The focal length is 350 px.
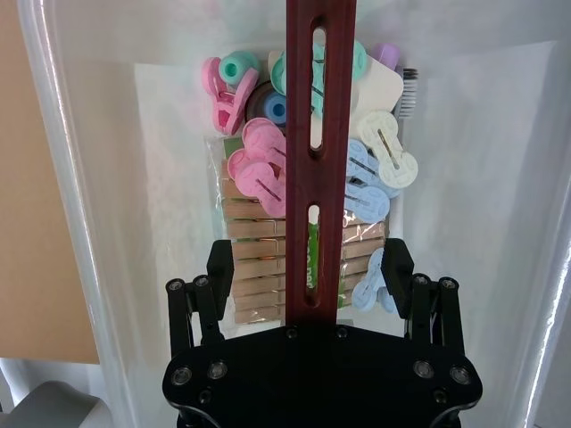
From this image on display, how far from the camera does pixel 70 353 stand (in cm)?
40.4

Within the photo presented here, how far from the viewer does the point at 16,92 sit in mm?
303

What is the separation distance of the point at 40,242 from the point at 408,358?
0.380 metres

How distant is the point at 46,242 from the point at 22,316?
0.109 metres

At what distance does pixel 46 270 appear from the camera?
1.207 feet

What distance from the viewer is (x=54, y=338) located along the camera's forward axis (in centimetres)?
39.9

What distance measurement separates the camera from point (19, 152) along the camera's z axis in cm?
32.4

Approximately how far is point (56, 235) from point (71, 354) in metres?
0.152

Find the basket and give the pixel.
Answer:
[80,178]

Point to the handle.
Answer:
[319,108]

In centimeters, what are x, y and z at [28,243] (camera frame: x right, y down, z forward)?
(-26.5, 3.1, 35.9)

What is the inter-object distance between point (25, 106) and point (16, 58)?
3.9 cm

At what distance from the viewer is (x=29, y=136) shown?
0.318 metres

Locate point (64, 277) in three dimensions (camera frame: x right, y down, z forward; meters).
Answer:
(-0.233, 0.067, 0.369)

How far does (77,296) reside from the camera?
14.82 inches

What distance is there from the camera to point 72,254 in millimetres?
359
